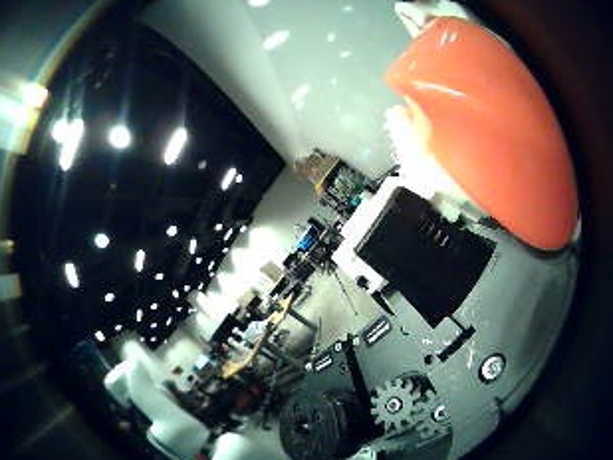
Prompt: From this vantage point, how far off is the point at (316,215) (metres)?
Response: 5.85

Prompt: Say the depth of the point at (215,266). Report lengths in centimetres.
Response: 635

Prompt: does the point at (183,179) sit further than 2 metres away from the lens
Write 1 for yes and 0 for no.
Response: 1

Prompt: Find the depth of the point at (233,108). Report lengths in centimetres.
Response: 267

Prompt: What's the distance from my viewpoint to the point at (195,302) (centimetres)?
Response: 589

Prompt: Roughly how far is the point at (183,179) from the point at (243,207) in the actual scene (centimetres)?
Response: 291

